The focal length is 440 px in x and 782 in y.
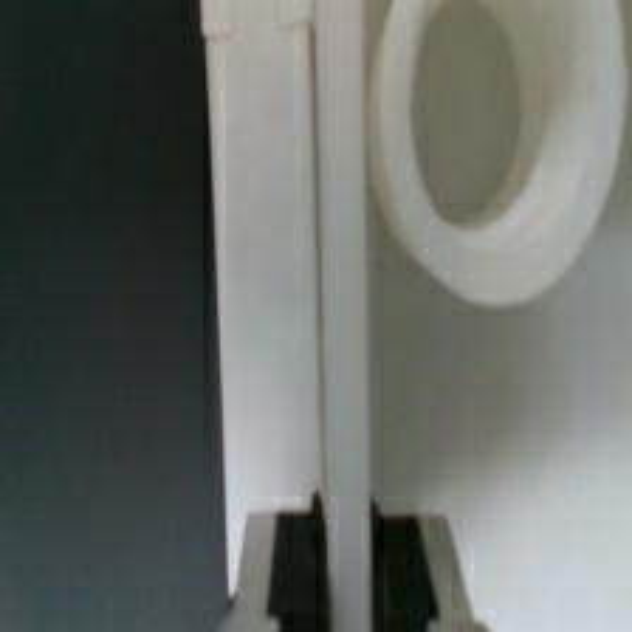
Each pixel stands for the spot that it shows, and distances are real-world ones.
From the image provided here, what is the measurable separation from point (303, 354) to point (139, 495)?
7.3 centimetres

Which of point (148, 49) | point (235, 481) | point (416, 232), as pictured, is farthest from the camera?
point (148, 49)

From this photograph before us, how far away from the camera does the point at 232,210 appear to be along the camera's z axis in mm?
89

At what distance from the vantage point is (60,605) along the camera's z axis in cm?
13.9

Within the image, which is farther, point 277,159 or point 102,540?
point 102,540

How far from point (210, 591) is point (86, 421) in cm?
4.6

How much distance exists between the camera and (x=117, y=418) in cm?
12.9

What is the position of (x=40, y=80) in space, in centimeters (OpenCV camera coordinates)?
(-7.8, -3.6, 12.5)

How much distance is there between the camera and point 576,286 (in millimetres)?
80

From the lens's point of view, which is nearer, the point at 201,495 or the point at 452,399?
the point at 452,399

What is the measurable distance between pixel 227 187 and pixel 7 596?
117 millimetres

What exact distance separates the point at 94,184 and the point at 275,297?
0.066m

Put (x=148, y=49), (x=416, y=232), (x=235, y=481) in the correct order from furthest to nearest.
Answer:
(x=148, y=49) → (x=235, y=481) → (x=416, y=232)

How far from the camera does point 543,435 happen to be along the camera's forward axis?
0.271ft

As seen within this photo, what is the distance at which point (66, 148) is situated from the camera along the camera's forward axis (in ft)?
0.410

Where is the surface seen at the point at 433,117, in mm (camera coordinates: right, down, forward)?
(19, -19, 77)

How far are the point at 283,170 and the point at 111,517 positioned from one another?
0.087 m

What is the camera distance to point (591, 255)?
0.079m

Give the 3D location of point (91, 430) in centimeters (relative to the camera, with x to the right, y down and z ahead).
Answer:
(-6.7, 2.0, 13.1)

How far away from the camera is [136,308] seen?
0.410 ft

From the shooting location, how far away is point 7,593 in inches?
5.57

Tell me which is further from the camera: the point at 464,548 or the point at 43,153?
the point at 43,153

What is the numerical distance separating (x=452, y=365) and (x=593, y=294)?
2.5 centimetres
